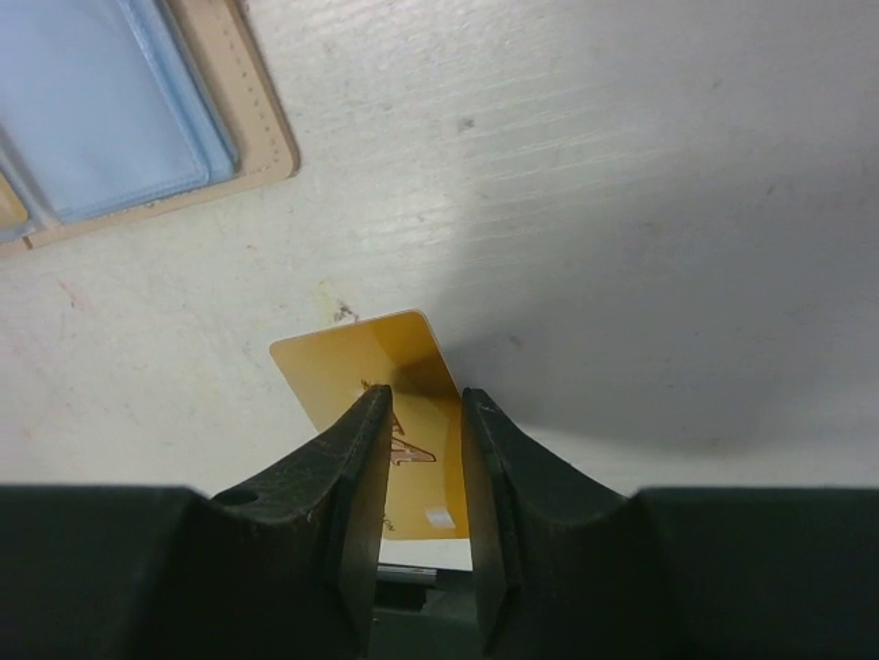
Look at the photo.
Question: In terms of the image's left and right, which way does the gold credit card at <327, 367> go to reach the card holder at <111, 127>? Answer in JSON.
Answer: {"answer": "left"}

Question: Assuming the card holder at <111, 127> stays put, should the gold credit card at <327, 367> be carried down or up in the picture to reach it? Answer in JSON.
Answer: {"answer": "up"}

